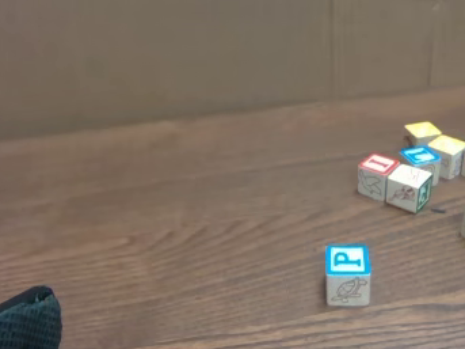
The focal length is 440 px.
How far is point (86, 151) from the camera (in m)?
0.551
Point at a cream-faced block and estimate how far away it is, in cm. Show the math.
Location: (346, 265)
Edges: (348, 245), (348, 306)
Apparent span = 306 − 245 = 61 px
True span ≈ 4.2 cm
Depth = focal length × true span / apparent span = 440 × 4.2 / 61 = 30.3 cm
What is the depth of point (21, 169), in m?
0.523
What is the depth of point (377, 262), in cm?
34.7
